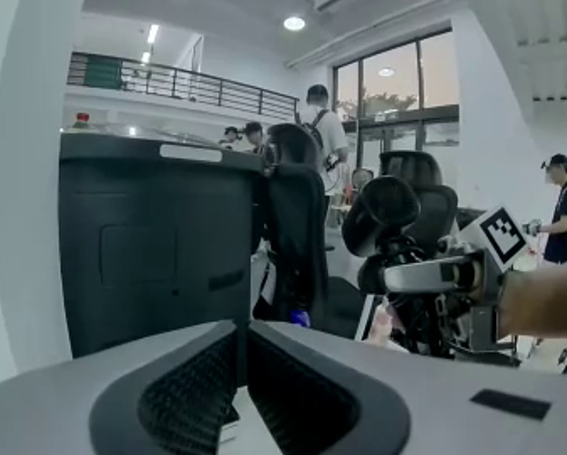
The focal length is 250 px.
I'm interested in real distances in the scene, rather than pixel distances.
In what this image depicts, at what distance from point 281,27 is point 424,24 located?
3.419 meters

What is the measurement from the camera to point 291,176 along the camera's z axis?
809 millimetres

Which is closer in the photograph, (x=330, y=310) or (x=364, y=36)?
(x=330, y=310)

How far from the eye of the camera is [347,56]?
19.151ft

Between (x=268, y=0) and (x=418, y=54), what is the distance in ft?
11.858

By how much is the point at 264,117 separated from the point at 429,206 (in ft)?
20.780

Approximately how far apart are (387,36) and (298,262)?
6283 millimetres

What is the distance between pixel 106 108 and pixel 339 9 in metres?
5.978

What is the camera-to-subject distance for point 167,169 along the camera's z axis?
45.3 cm

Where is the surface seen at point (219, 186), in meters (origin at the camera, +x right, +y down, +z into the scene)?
(-0.149, -0.096, 0.576)

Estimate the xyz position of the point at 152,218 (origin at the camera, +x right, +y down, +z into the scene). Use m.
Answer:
(-0.264, -0.014, 0.470)

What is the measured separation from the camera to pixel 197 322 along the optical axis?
0.600 m

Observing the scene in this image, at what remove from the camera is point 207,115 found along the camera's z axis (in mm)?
5824

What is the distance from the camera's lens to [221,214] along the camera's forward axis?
0.598 m

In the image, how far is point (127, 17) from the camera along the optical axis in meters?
3.856

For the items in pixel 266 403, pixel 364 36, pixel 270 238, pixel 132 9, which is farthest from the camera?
pixel 364 36

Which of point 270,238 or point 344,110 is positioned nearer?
point 270,238

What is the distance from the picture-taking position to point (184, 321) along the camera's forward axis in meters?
0.571

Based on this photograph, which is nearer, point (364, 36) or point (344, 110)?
point (364, 36)

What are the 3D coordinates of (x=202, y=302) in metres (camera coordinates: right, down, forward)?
(-0.193, 0.189, 0.601)

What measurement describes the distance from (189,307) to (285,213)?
1.552ft

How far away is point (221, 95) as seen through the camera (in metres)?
5.789

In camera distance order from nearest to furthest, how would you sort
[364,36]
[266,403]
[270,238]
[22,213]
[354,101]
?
[266,403] < [22,213] < [270,238] < [364,36] < [354,101]
